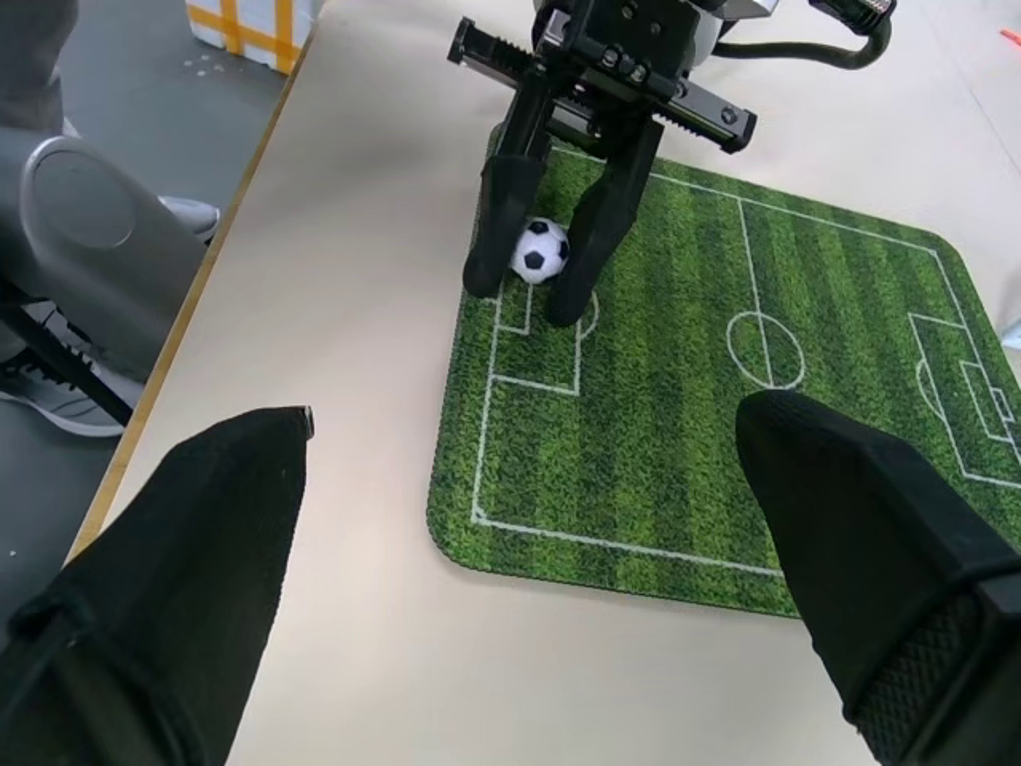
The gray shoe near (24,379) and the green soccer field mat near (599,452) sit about 93.9 cm from each other.
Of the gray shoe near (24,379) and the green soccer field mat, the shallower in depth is the green soccer field mat.
